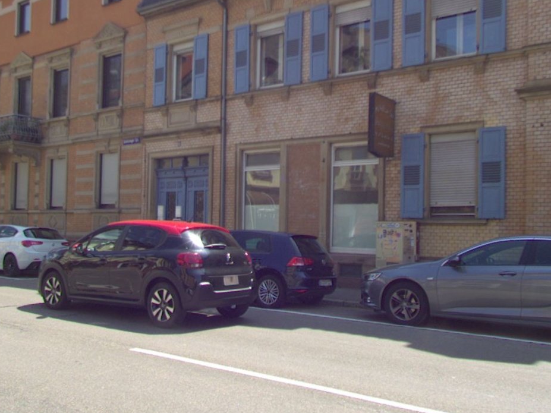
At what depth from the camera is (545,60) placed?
11.9 meters

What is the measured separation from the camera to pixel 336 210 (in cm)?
1464

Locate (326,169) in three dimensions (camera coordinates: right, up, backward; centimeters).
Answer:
(121, 90, -1467)

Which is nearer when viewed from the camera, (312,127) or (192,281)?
(192,281)

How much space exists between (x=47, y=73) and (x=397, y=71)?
13.9 metres

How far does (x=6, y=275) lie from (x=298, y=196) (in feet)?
26.8

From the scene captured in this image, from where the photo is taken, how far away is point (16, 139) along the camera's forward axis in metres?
20.9

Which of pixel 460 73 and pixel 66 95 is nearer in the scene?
pixel 460 73

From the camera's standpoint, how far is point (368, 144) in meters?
14.2

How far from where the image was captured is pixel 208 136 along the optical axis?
1675 cm

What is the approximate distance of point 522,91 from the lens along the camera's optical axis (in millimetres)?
12006

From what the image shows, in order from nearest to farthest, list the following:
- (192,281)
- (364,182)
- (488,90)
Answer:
1. (192,281)
2. (488,90)
3. (364,182)

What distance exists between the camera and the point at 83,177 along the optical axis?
1994 cm

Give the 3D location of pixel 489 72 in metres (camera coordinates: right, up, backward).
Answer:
(4.36, 2.67, -12.53)

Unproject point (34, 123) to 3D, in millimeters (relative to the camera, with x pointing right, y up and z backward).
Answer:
(-9029, 3014, -21506)

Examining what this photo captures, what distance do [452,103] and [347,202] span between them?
374 centimetres

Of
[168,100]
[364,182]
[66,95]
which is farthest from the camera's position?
[66,95]

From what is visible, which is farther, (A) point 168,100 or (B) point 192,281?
(A) point 168,100

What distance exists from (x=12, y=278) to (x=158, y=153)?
5495mm

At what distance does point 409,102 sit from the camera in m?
13.5

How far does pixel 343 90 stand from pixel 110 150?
28.1 ft

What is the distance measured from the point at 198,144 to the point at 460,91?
7.37m

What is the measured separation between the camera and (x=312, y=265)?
11.1 metres
